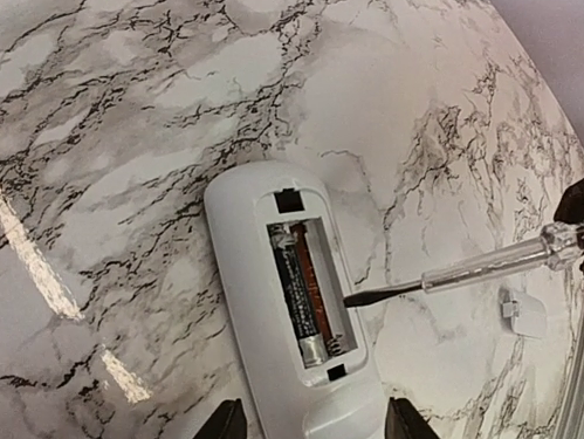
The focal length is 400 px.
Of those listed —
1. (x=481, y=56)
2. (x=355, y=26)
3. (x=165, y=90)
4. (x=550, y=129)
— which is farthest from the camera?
(x=550, y=129)

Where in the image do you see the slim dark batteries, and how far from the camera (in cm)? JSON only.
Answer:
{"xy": [302, 289], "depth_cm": 12.0}

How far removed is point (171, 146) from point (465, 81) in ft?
0.79

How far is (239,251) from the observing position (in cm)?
11.7

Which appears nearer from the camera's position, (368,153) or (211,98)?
(211,98)

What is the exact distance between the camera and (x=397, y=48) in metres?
0.23

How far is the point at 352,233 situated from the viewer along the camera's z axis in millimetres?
163

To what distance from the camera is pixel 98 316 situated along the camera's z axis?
0.341 ft

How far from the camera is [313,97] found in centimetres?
17.7

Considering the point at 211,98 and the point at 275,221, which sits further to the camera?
the point at 211,98

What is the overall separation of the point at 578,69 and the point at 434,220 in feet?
1.46

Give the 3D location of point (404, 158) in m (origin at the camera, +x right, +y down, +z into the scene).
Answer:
(0.058, -0.032, 0.198)

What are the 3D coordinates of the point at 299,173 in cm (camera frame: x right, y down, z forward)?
(0.2, -1.5, 13.3)

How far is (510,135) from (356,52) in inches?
6.69

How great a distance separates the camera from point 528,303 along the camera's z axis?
0.22 meters

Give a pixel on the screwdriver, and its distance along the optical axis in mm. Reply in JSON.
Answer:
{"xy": [480, 267], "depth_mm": 94}

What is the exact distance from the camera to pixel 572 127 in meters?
0.47

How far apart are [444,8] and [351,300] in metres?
0.31

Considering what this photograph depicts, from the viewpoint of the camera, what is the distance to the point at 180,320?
11.7cm
